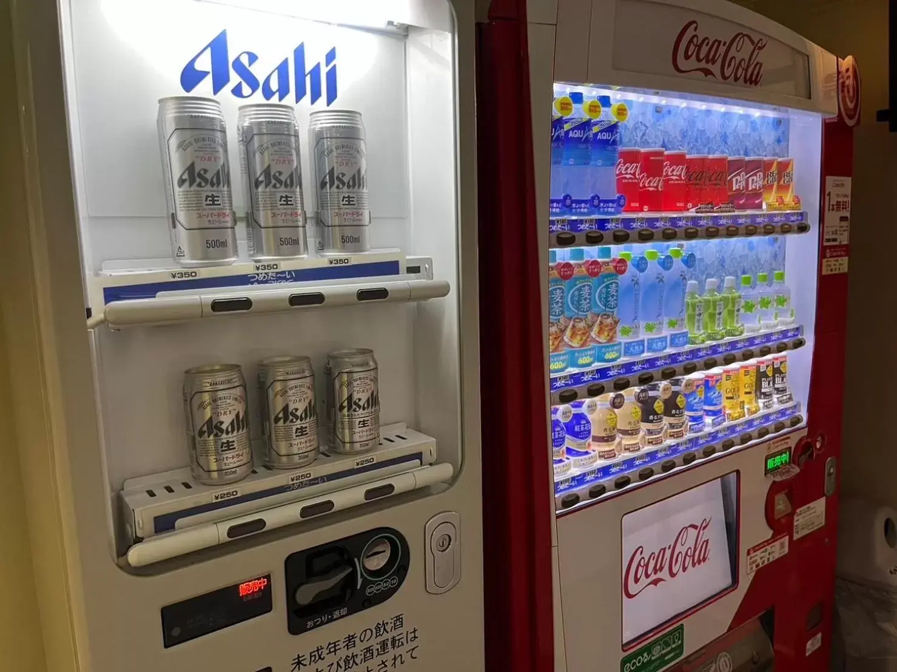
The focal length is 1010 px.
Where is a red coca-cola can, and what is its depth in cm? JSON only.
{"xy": [651, 180], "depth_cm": 165.6}
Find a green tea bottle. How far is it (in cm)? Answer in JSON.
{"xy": [694, 314], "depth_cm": 174.9}
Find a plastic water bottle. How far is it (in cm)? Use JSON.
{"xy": [578, 157], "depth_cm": 155.1}
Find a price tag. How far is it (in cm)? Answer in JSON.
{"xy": [837, 211], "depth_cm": 185.0}
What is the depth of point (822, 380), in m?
1.869
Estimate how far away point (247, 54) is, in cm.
129.1
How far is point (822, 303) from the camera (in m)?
1.836
